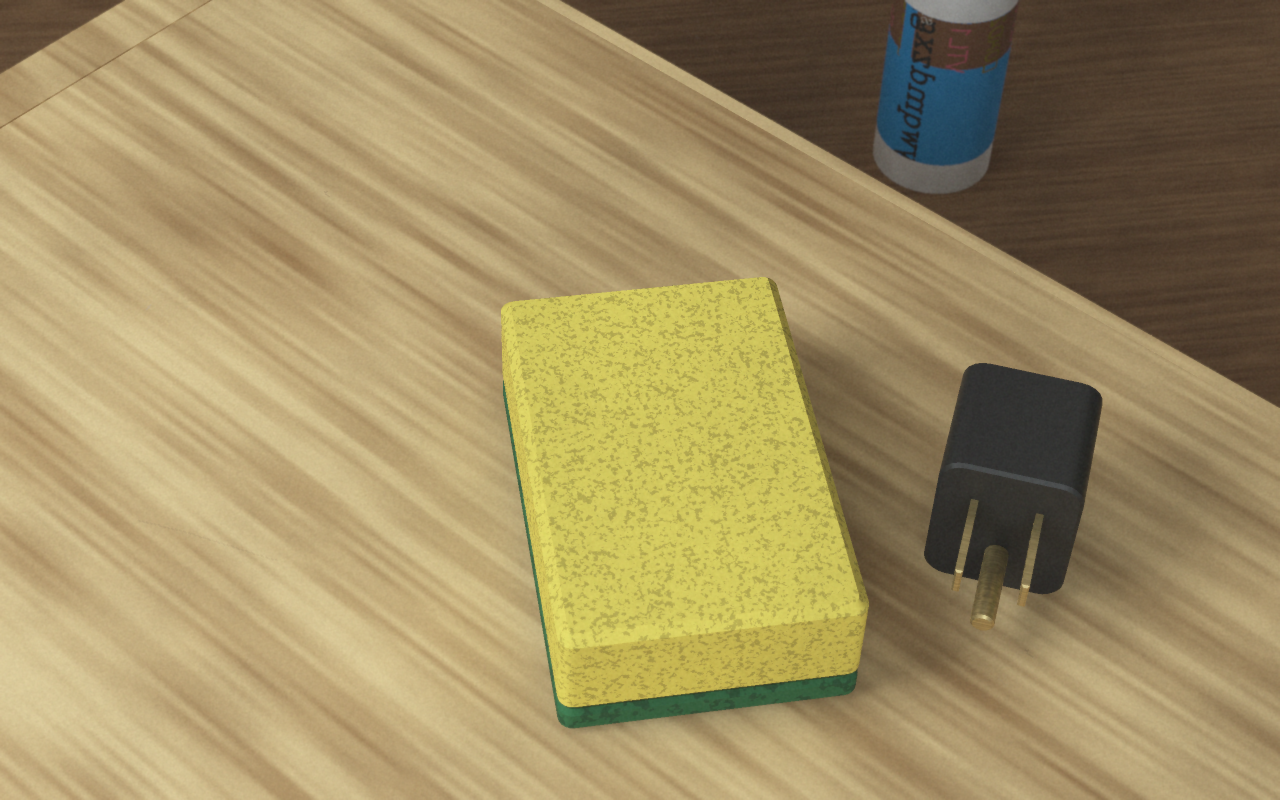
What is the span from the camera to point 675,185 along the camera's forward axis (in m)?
0.534

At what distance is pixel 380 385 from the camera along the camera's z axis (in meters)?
0.489

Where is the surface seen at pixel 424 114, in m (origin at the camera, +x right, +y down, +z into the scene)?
(-0.052, -0.069, 0.549)

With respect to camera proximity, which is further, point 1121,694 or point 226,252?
point 226,252

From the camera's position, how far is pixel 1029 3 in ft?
3.261

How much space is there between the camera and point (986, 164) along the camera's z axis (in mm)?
914

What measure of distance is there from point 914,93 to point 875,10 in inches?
4.84

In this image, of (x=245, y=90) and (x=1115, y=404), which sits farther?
(x=245, y=90)

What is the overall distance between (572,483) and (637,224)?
0.108 metres

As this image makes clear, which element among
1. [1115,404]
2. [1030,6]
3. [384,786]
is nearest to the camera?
[384,786]

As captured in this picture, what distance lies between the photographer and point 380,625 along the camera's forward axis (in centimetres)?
44.6

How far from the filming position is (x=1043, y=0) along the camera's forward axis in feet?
3.266

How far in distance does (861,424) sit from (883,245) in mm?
56

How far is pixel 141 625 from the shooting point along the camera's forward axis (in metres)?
0.444

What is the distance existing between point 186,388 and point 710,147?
14.1 centimetres

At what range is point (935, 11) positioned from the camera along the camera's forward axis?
2.771 ft

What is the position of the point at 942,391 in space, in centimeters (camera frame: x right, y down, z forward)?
(6.6, -0.2, 49.2)
